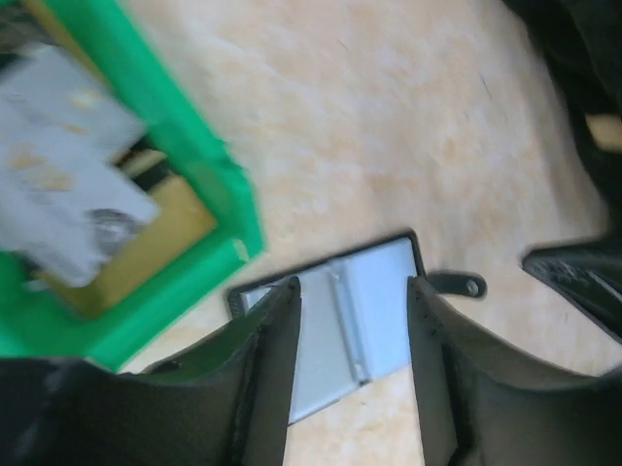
The range from the camera to the credit cards at pixel (41,166) is 204 mm.
Between point (387,213) and the green bin at pixel (226,183), the one that comes first in depth is the green bin at pixel (226,183).
Going straight from point (441,185) to the green bin at pixel (226,183) covers 216 mm.
